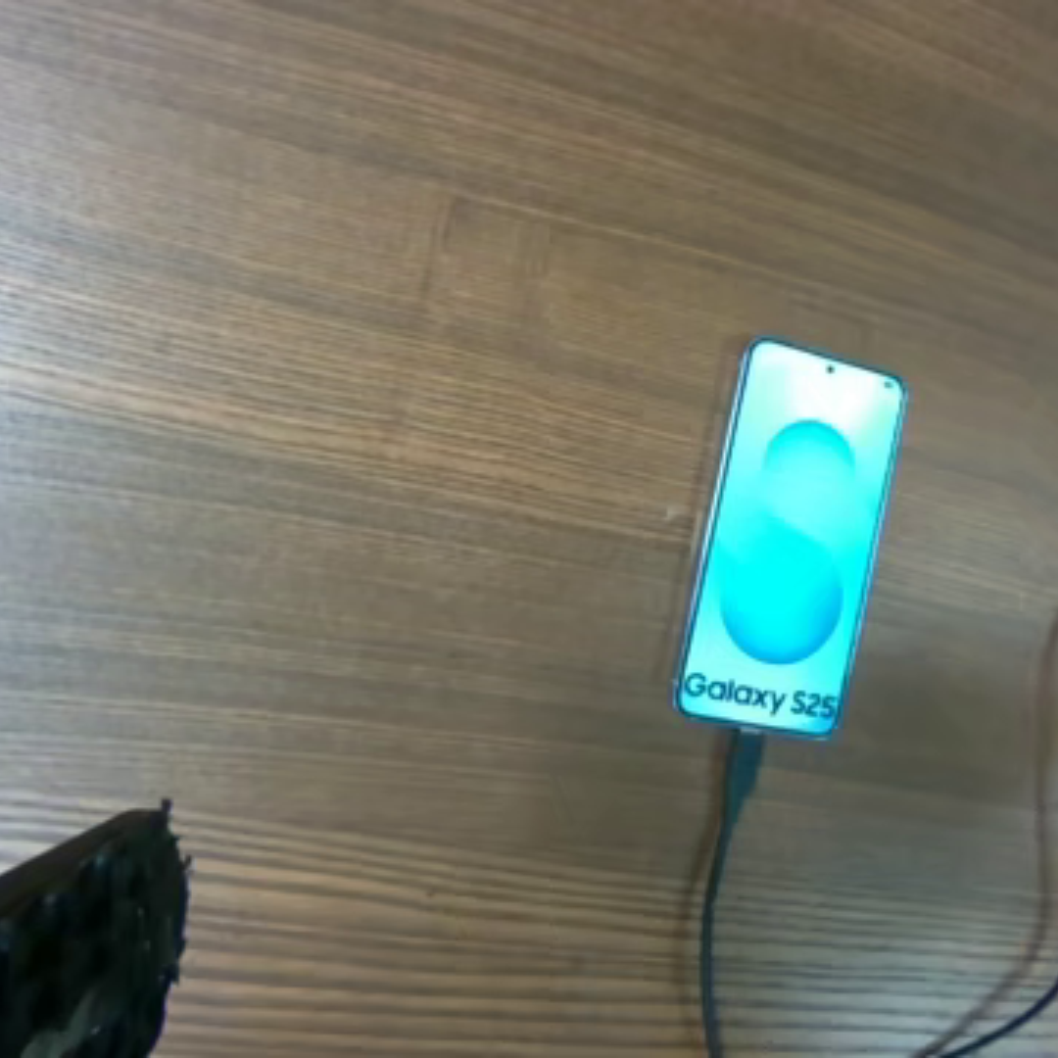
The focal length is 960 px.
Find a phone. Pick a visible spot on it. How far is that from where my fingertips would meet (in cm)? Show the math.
Where the fingertips would meet: pixel (636, 868), depth ≈ 9.5 cm
Phone: pixel (809, 445), depth ≈ 36.9 cm
Ahead = object depth - fingertip depth = 36.9 - 9.5 = 27.4 cm
Right of the fingertips ≈ 6.4 cm
Down from the fingertips ≈ -6.7 cm
Straight-line distance = √(ahead² + right² + down²) = √(27.4² + 6.4² + (-6.7)²) = 28.9 cm
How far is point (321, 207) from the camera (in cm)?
31.8
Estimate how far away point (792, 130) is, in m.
0.37
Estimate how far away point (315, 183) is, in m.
0.32
